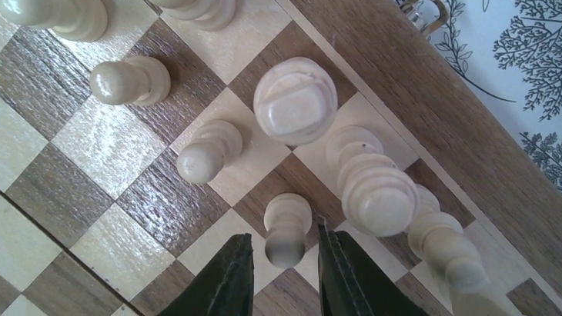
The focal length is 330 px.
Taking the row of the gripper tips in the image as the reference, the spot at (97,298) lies below it.
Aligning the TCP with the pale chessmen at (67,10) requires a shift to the left.
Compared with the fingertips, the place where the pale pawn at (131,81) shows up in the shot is higher.
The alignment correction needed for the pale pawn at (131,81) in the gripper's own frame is 0.04 meters to the left and 0.05 meters up.
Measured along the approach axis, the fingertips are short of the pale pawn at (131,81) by 0.01 meters.
